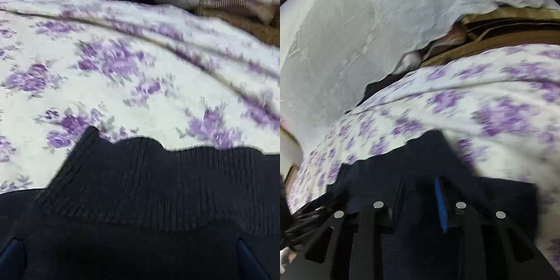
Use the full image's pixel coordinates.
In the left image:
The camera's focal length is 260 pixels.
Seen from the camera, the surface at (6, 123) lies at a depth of 16.9 cm.
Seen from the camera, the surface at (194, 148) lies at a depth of 16.0 cm.
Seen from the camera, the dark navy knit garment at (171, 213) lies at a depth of 12.6 cm.
